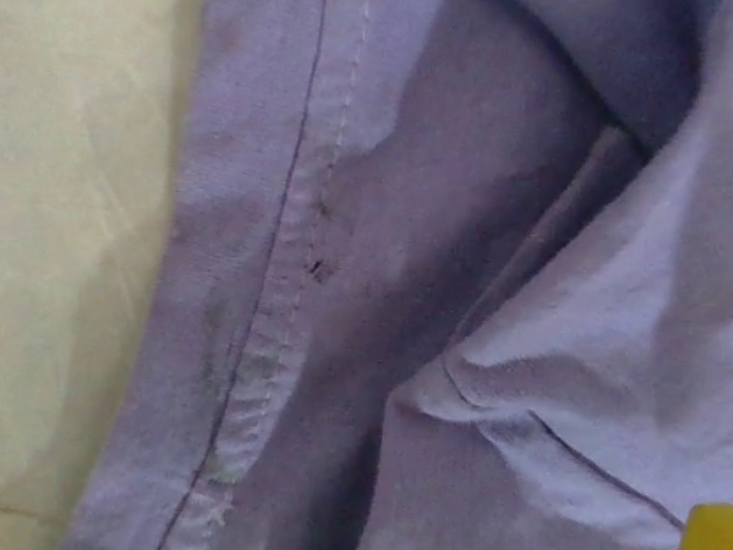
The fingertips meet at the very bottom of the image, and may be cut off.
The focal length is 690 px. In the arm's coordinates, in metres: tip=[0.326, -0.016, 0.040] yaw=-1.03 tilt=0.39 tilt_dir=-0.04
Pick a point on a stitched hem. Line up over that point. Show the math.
Stitched hem: at (256, 334)
Where the gripper would land: (304, 489)
Error right in the picture ≈ -0.008 m
Error up in the picture ≈ 0.026 m
Picture right, in the arm's axes = (cos(yaw), sin(yaw)) = (cos(-1.03), sin(-1.03)) = (0.515, -0.857)
Picture up, in the arm's axes = (-sin(yaw), cos(yaw)) = (0.857, 0.515)
Move = error right × picture right + error up × picture up = -0.008 × (0.515, -0.857) + 0.026 × (0.857, 0.515) = (0.018, 0.020) m
Target = tip + move = (0.326, -0.016) + (0.018, 0.020) = (0.344, 0.004) m
Length of the move = √(0.018² + 0.020²) = 0.027 m
Lined up before the move (within 0.02 m)? 0.027 ≥ 0.02, so no
